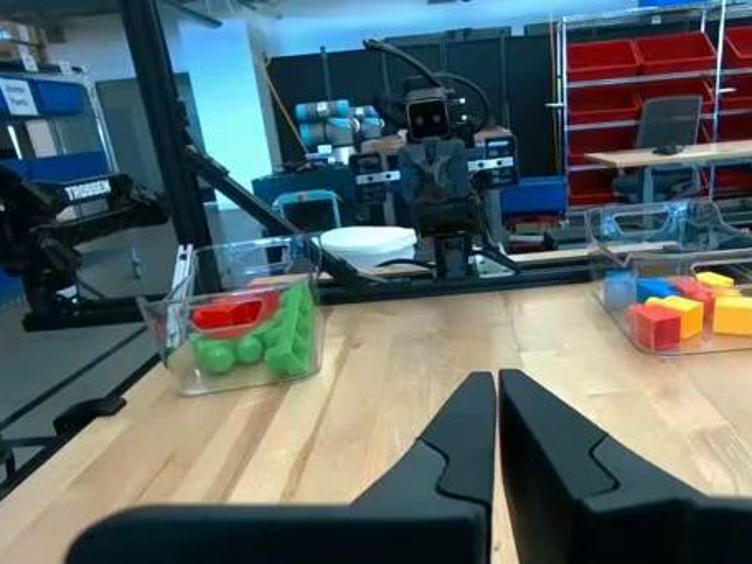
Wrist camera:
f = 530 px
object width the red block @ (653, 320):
4.5 centimetres.
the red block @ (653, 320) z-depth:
52.8 centimetres.
